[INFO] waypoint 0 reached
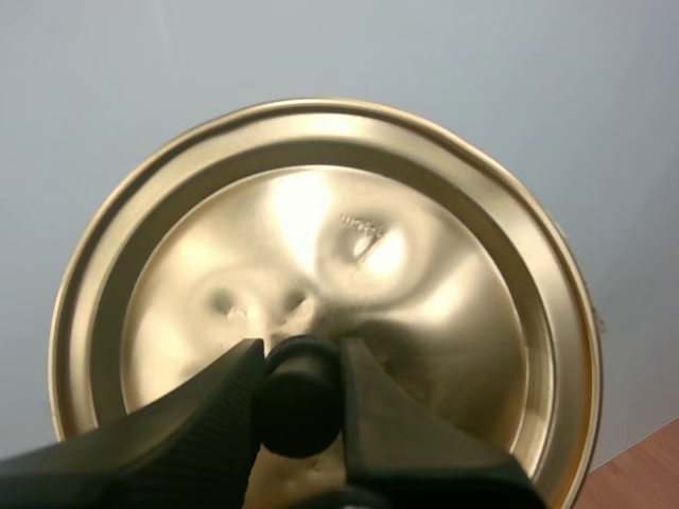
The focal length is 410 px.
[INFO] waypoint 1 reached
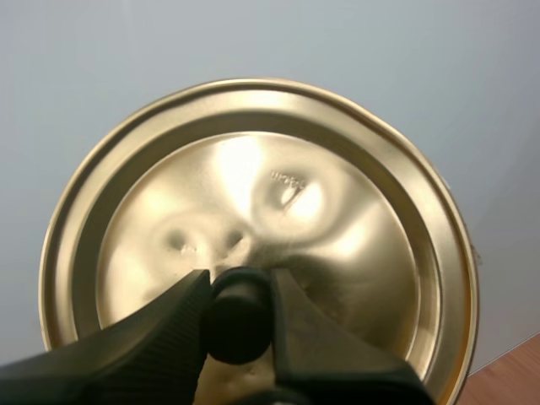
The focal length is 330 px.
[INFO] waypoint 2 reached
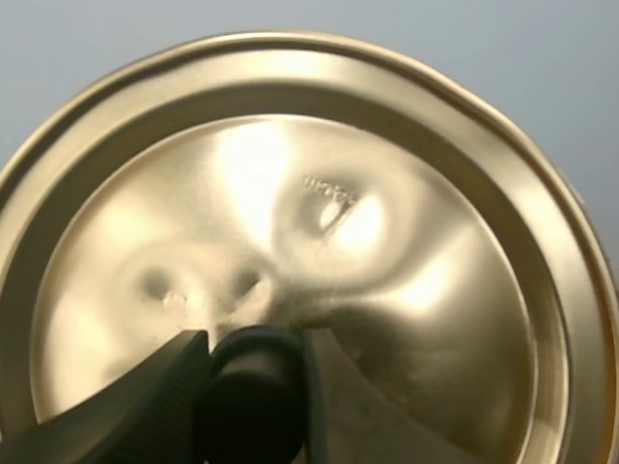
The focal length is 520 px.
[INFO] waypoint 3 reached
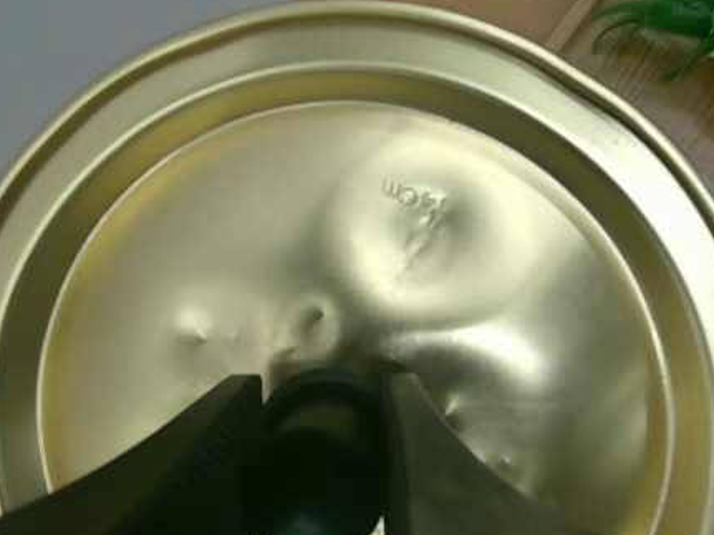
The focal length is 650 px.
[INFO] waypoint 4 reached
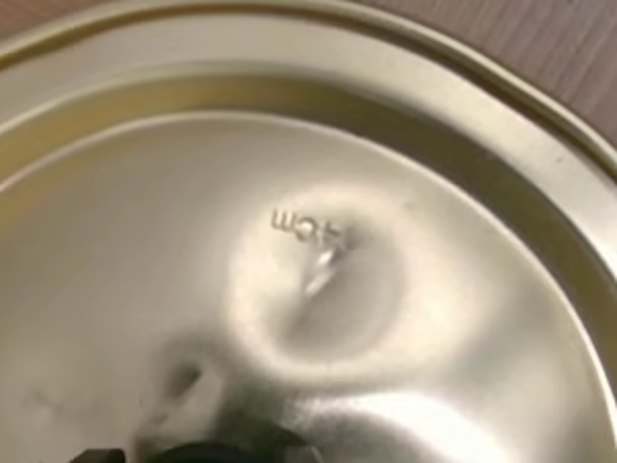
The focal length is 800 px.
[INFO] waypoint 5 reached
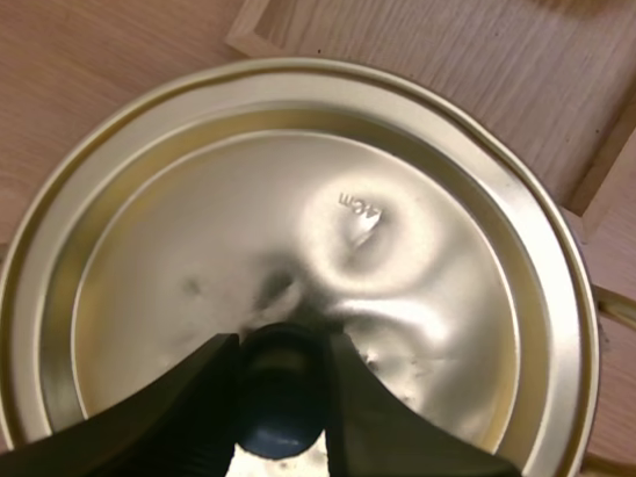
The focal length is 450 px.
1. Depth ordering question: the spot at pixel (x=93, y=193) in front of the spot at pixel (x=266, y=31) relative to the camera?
yes
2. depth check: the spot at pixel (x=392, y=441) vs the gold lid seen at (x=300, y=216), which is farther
the gold lid seen at (x=300, y=216)
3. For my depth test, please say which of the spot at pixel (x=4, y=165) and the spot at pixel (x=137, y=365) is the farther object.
the spot at pixel (x=4, y=165)
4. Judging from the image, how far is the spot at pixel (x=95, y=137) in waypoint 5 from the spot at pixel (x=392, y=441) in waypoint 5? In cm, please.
10.8 centimeters
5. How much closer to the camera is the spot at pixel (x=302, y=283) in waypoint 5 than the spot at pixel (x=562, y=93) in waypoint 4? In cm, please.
6.9 centimeters
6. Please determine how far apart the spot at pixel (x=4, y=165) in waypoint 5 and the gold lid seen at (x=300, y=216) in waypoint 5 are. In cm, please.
14.8 centimeters
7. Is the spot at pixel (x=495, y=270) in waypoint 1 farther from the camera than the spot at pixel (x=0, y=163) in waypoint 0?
yes
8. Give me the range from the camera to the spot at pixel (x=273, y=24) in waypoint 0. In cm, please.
28.8 centimeters
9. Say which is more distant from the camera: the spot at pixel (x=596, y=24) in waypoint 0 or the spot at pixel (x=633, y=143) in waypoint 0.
the spot at pixel (x=633, y=143) in waypoint 0
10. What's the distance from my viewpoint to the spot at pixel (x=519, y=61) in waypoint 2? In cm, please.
35.6 centimeters
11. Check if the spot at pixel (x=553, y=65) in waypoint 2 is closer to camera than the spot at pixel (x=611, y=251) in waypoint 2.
yes
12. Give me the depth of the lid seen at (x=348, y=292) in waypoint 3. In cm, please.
13.7 centimeters
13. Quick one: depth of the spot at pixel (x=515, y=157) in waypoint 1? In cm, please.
42.3 centimeters
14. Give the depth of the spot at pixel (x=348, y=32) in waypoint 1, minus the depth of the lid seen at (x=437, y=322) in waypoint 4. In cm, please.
18.5 centimeters
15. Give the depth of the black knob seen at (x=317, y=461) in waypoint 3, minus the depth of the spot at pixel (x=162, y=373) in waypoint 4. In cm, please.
-2.4 centimeters
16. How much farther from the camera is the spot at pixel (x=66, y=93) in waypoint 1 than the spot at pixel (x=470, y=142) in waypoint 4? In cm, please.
15.5 centimeters
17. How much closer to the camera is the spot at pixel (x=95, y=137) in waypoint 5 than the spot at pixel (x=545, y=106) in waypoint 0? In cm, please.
23.7 centimeters
